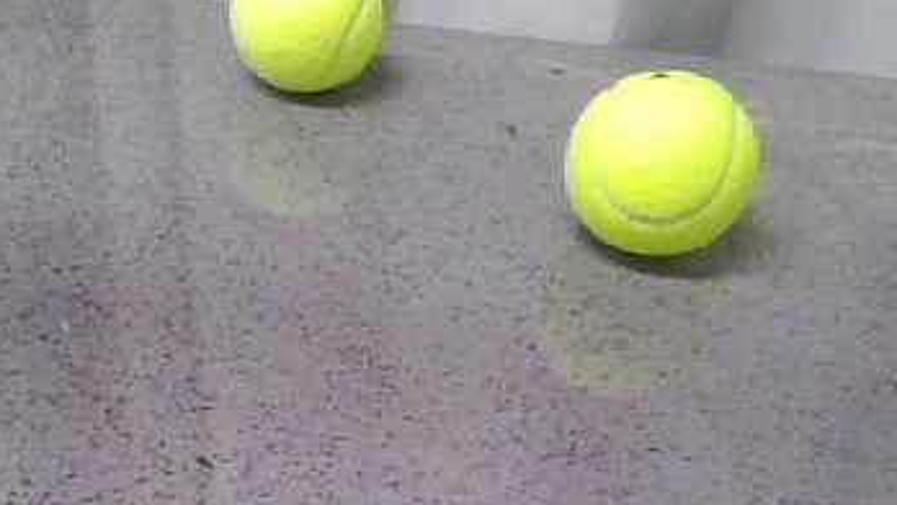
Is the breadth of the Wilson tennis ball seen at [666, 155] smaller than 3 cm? no
